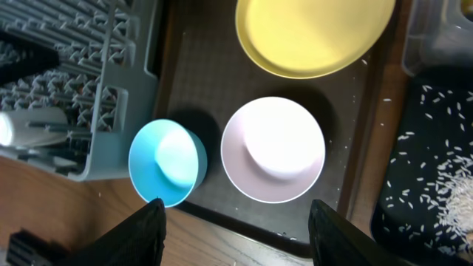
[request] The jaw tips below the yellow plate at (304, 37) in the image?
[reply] yes
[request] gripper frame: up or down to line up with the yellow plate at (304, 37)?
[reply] up
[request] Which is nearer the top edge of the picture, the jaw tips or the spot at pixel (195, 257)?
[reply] the jaw tips
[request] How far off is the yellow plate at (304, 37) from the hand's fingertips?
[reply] approximately 0.277 m
